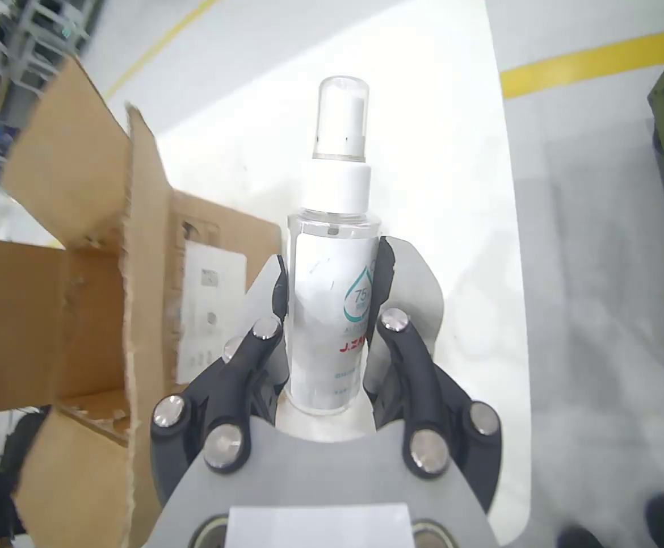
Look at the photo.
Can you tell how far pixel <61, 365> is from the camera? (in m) 0.373m
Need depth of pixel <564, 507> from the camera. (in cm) 63.2cm
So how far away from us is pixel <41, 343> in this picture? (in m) 0.357m
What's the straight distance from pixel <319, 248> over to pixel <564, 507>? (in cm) 99.3cm
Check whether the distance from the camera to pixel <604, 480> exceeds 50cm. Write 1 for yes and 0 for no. 1
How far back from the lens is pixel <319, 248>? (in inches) 4.0in
